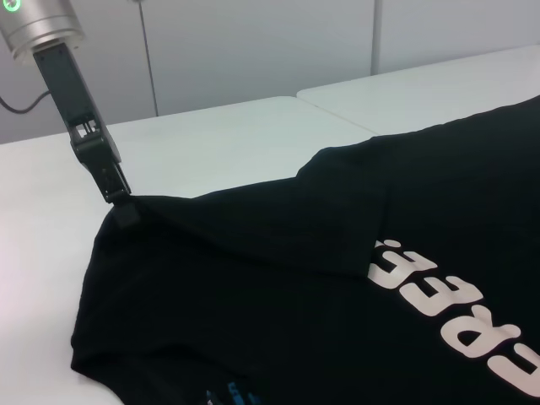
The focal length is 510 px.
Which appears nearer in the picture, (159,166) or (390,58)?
(159,166)

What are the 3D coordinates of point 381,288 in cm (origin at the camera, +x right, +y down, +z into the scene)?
(7.6, 6.1, 36.7)

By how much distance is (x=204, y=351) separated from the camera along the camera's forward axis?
12.42 inches

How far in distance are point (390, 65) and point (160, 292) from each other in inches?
29.74

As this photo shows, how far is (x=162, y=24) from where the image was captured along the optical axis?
0.844 m

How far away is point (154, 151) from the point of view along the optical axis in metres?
0.638

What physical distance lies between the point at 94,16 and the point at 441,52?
63.8cm

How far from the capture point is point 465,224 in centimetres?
44.6

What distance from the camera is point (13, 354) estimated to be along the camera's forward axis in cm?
32.6

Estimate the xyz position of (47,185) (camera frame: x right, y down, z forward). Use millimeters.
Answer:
(-245, -20, 556)

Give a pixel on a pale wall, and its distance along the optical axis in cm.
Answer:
[252,43], 88.7 cm

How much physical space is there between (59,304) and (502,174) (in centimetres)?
43.5

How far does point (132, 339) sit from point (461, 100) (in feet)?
2.060

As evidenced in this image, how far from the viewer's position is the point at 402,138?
2.067 ft

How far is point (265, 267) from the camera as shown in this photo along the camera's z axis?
396 millimetres

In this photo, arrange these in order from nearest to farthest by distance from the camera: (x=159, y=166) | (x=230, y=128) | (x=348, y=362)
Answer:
(x=348, y=362), (x=159, y=166), (x=230, y=128)

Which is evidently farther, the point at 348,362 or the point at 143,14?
the point at 143,14

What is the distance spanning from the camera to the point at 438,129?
656 mm
